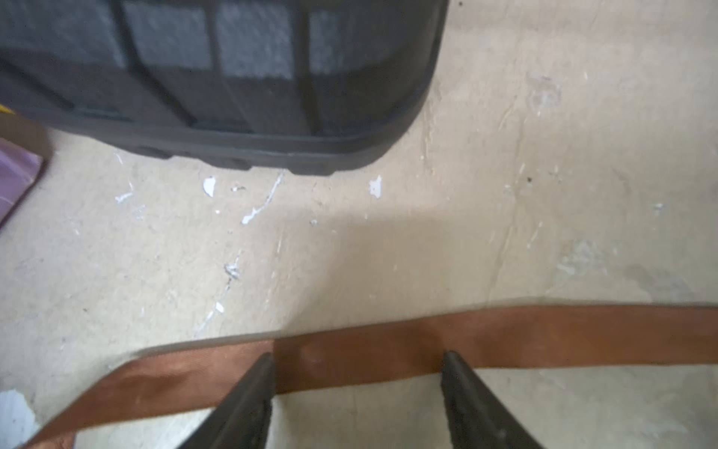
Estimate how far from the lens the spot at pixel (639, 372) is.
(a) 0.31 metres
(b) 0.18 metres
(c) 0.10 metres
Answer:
c
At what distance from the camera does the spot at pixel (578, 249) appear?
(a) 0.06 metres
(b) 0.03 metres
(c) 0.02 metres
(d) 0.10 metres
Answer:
d
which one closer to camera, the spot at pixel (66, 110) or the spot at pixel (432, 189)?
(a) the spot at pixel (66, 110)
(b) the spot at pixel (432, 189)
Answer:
a
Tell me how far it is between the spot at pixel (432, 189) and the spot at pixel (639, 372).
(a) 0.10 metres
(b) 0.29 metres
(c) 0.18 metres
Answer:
a
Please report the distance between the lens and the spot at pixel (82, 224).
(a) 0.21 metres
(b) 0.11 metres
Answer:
b
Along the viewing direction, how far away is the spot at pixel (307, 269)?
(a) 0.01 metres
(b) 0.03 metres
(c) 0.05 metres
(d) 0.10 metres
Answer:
d
